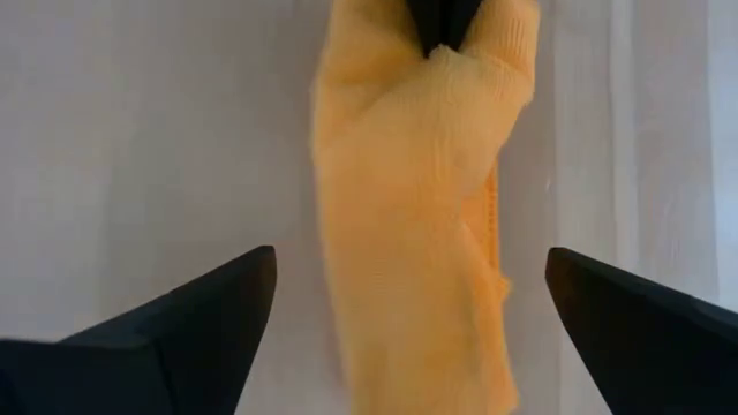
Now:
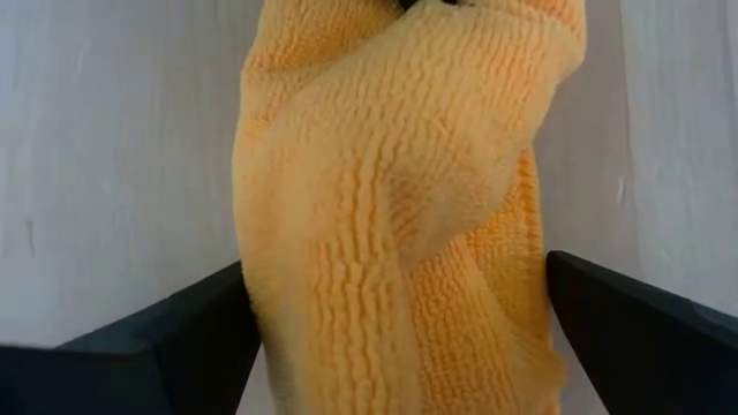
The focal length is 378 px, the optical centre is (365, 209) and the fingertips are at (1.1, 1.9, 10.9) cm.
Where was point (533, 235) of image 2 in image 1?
[492, 213]
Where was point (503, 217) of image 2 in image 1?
[479, 198]
